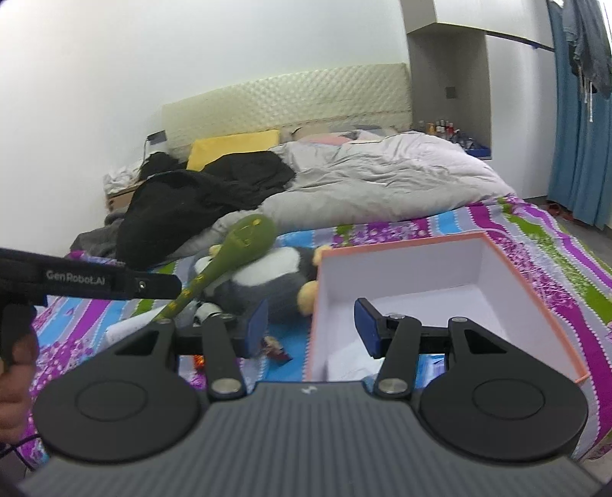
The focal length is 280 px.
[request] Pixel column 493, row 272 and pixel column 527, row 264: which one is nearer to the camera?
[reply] Pixel column 493, row 272
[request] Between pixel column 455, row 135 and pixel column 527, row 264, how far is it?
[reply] Roughly 1.57 meters
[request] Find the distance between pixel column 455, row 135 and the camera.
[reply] Roughly 1.75 meters
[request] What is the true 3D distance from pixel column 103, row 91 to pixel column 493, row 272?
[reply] Roughly 2.50 meters
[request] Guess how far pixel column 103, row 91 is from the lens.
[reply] Roughly 1.53 meters
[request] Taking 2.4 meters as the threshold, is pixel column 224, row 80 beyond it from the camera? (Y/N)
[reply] N
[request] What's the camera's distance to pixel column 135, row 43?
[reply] Roughly 1.54 meters
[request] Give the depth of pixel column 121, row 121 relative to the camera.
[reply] Roughly 1.82 meters
